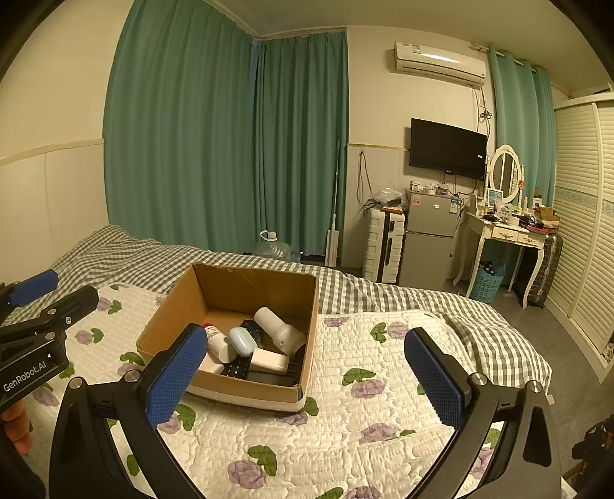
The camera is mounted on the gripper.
[request] Where in the image do you see a dressing table, and how far from the camera (in centimeters)?
[reply] 506,234, 131 cm
[request] Work out how far the white suitcase is from the camera's viewpoint.
[reply] 171 cm
